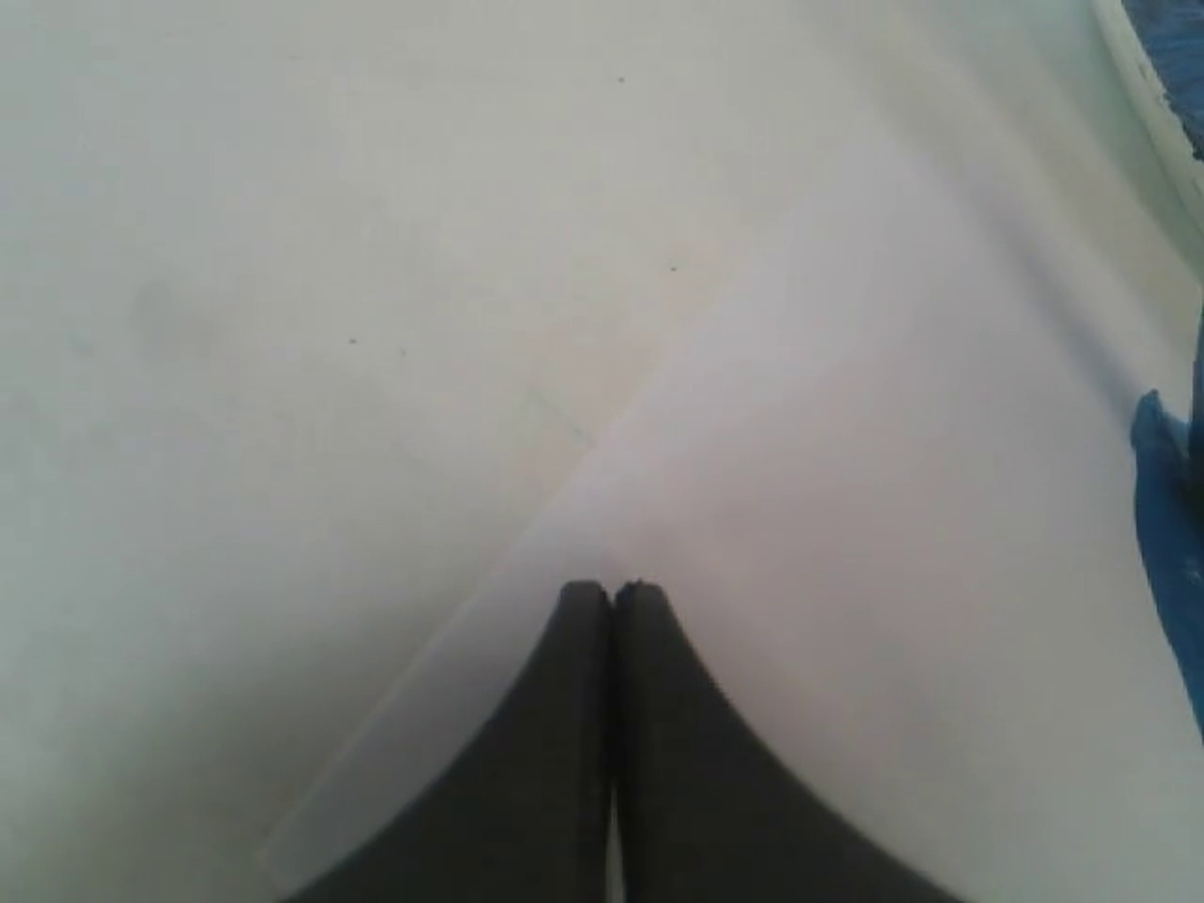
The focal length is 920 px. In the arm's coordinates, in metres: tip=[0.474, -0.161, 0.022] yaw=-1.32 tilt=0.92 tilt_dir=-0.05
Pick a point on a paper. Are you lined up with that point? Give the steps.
Paper: pixel (905, 563)
Where the gripper would land if lowered vertically: (608, 657)
Error right in the picture ≈ 0.051 m
Error up in the picture ≈ 0.020 m
Picture right, in the arm's axes = (cos(yaw), sin(yaw)) = (cos(-1.32), sin(-1.32)) = (0.248, -0.969)
Picture up, in the arm's axes = (-sin(yaw), cos(yaw)) = (0.969, 0.248)
Move = error right × picture right + error up × picture up = 0.051 × (0.248, -0.969) + 0.020 × (0.969, 0.248) = (0.032, -0.044) m
Goal = tip + move = (0.474, -0.161) + (0.032, -0.044) = (0.506, -0.205) m
Length of the move = √(0.032² + (-0.044)²) = 0.054 m
Lined up (within 0.02 m)? 0.054 ≥ 0.02, so no
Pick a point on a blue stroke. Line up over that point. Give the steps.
Blue stroke: pixel (1169, 491)
Where the gripper would land if lowered vertically: (608, 657)
Error right in the picture ≈ 0.117 m
Error up in the picture ≈ 0.044 m
Picture right, in the arm's axes = (cos(yaw), sin(yaw)) = (cos(-1.32), sin(-1.32)) = (0.248, -0.969)
Picture up, in the arm's axes = (-sin(yaw), cos(yaw)) = (0.969, 0.248)
Move = error right × picture right + error up × picture up = 0.117 × (0.248, -0.969) + 0.044 × (0.969, 0.248) = (0.072, -0.102) m
Goal = tip + move = (0.474, -0.161) + (0.072, -0.102) = (0.546, -0.263) m
Length of the move = √(0.072² + (-0.102)²) = 0.125 m
Lined up before the move (within 0.02 m)? 0.125 ≥ 0.02, so no
